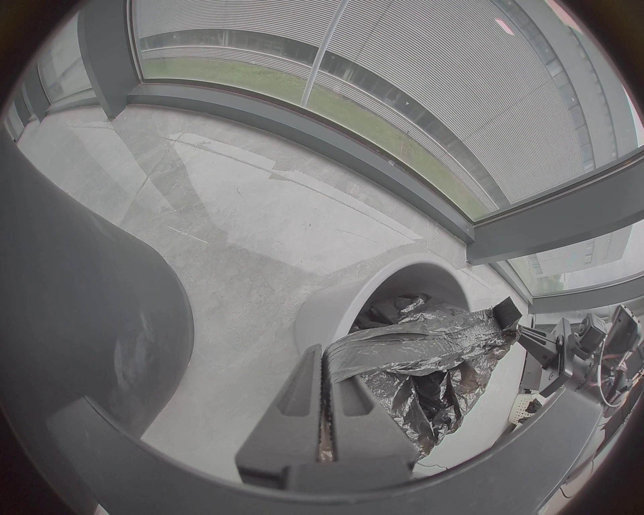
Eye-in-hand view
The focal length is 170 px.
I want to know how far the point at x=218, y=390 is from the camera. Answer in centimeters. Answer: About 25 cm
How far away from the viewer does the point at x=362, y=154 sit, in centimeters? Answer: About 40 cm
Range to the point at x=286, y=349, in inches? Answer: About 12 in
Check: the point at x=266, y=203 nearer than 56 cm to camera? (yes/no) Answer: Yes
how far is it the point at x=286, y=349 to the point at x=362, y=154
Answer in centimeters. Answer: About 49 cm
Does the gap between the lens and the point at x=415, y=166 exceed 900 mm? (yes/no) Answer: No
